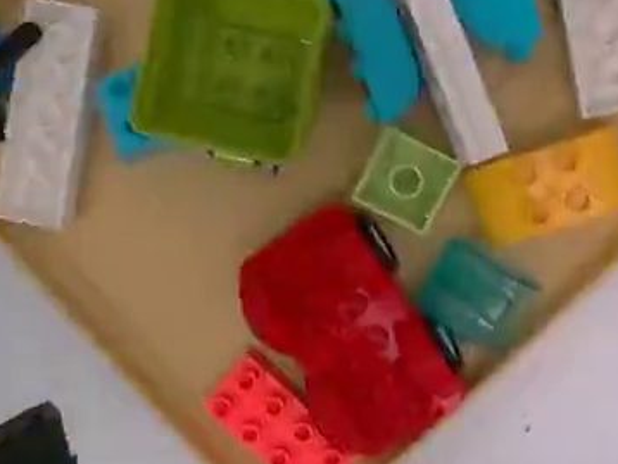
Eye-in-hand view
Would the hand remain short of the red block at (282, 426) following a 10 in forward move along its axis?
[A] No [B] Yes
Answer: A
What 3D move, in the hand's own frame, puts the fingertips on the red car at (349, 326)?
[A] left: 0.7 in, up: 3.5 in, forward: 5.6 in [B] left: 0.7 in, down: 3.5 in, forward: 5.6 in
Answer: B
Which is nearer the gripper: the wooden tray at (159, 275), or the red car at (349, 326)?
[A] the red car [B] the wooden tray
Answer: A
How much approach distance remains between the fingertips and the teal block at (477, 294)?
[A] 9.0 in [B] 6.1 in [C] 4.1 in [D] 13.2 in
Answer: B
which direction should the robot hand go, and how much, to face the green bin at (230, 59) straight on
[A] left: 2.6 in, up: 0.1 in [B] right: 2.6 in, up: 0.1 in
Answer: A
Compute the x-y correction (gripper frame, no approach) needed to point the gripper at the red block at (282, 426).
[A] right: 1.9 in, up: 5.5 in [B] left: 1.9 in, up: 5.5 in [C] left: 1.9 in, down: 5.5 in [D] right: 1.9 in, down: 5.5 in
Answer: C
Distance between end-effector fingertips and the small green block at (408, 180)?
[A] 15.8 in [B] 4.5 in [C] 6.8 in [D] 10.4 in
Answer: C
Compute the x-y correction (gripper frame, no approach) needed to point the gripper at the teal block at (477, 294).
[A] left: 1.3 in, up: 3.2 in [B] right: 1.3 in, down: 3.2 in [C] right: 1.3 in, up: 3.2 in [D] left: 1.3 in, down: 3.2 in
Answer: B
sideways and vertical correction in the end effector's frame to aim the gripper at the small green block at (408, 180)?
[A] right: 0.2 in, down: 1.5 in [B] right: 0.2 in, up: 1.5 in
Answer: A
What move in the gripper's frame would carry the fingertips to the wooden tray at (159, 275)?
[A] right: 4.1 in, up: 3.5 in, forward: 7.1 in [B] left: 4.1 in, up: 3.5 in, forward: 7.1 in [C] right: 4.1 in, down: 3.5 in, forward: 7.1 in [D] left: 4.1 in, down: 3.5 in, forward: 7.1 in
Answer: D
